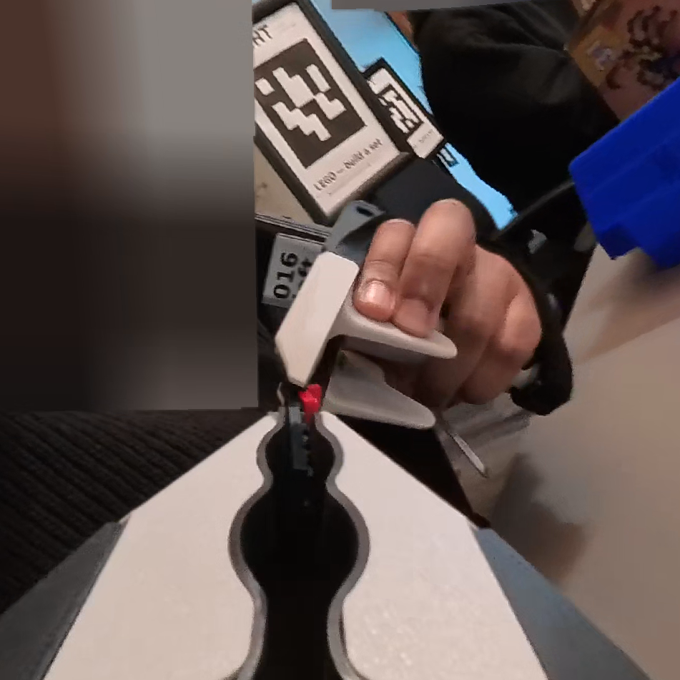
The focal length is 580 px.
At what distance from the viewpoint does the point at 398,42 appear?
15.267ft

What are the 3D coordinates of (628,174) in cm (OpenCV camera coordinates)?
(18.4, -9.9, 42.0)

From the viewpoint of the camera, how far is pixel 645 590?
0.675ft

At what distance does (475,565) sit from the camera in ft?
0.272

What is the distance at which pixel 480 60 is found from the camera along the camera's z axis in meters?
1.215

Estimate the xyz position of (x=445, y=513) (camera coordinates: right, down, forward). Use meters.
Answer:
(0.018, 0.030, 0.095)

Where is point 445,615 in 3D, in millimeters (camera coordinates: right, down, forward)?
(14, 38, 73)

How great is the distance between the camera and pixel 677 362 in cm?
32.9

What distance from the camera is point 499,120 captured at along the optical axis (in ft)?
3.952

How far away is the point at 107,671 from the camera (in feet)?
0.202

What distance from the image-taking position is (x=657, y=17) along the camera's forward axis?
1.527ft

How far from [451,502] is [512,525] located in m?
0.044

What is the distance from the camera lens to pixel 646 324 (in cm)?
39.3
